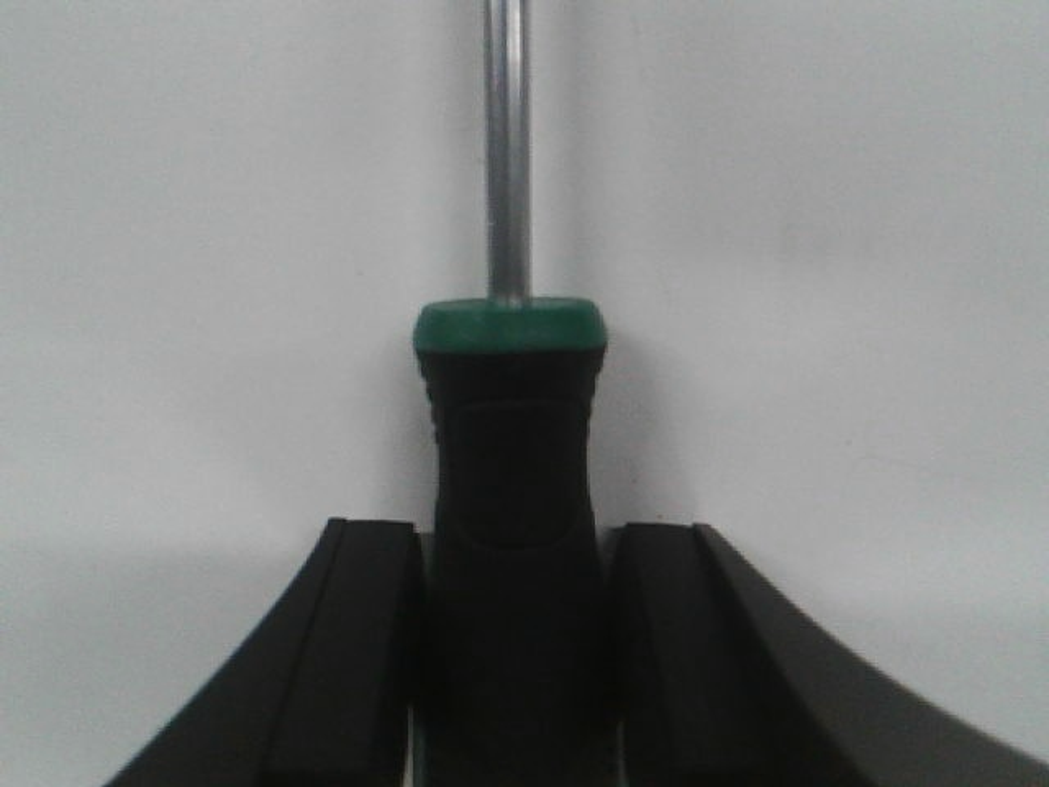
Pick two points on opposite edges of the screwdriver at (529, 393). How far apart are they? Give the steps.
Physical size ≈ 2.1 cm
Edges: (429, 395), (593, 392)
Apparent size = sqrt((593 - 429)^2 + (395 - 392)^2) = 164 px
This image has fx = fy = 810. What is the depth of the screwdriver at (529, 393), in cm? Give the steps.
Depth = focal length * physical size / apparent size = 810 * 2.1 / 164 = 10.4 cm
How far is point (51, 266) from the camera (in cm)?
13.1
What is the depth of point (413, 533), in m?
0.105
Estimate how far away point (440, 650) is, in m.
0.099
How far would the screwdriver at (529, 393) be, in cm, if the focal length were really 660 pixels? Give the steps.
Depth = focal length * physical size / apparent size = 660 * 2.1 / 164 = 8.5 cm
